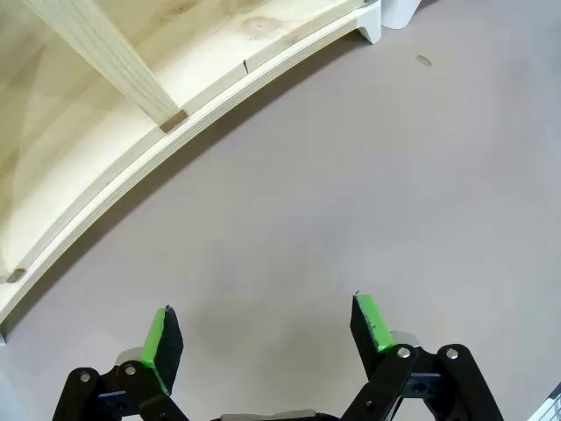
The camera is separated from the spot at [284, 231] by 9.7 in.
As far as I can tell, the spot at [375, 199] is 9.6 in from the camera.
The straight-line distance between the spot at [277, 348] and the spot at [379, 192] is 5.8 in.
The spot at [273, 29] and the spot at [413, 228] sit about 7.2 in from each other.
From where the picture was taken, the spot at [277, 348] is about 9.3 in away.
Taking the spot at [273, 29] as the reference, the spot at [413, 228] is farther away by 1.8 in.
The distance separating the spot at [284, 296] and the spot at [375, 199] is roughly 4.1 in.
